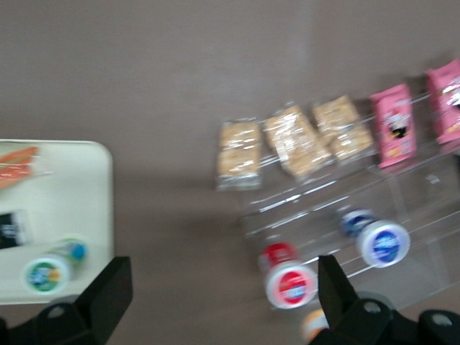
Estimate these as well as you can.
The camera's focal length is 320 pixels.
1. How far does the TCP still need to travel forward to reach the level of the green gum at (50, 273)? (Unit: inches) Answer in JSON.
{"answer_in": 10.5}
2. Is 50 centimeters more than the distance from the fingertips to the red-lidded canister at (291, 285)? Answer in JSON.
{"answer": true}
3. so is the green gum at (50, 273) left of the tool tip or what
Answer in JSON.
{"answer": true}
